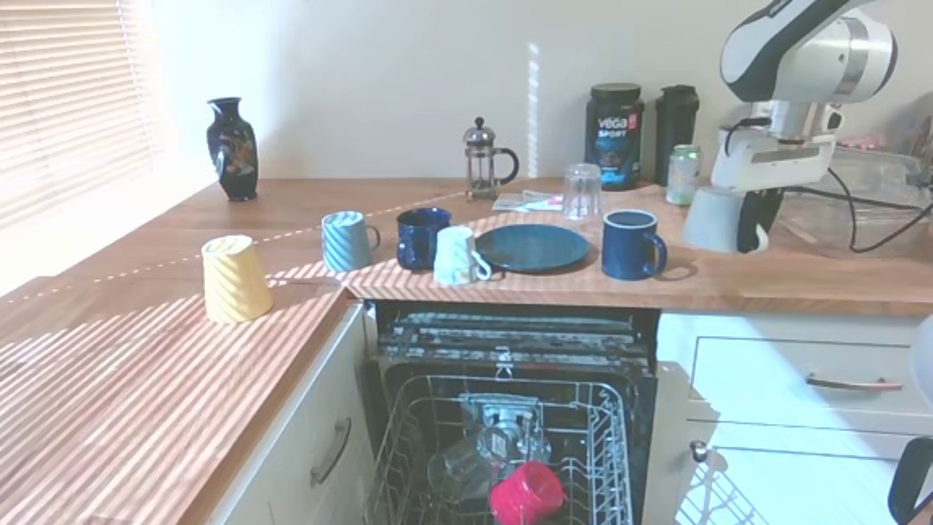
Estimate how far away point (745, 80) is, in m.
0.74
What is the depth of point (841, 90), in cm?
73.7
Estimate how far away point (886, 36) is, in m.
0.72
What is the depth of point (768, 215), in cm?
91.8
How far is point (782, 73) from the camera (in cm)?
72.5
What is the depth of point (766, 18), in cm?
71.0
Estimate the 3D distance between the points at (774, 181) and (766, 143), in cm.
6.4
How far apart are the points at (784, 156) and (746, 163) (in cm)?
7.5
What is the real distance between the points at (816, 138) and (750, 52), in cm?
23.3
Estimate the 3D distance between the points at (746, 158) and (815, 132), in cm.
9.8
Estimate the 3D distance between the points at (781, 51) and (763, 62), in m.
0.02
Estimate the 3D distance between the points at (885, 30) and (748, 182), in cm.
22.4
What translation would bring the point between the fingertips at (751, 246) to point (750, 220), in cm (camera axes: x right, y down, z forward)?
-1.4, -3.7, -2.3
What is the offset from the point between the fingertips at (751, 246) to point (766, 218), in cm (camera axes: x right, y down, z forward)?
0.8, -3.9, -2.4
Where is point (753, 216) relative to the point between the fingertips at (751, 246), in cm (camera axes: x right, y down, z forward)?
-1.3, -4.1, -3.0
